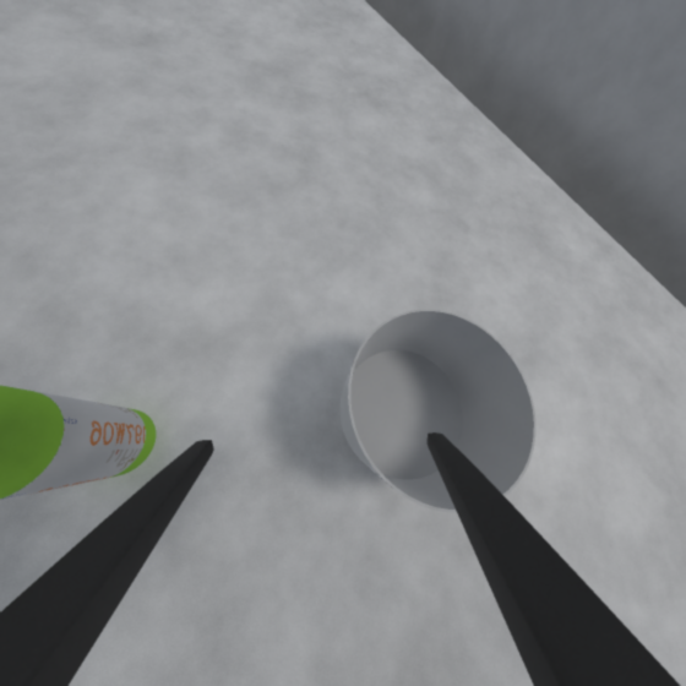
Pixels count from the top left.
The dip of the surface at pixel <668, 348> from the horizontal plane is 0°.
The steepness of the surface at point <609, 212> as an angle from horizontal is 90°.
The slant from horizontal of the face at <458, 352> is 85°.
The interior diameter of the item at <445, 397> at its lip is 4.7 inches.
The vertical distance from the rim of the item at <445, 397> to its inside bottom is 2.7 inches.
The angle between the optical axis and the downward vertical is 22°.
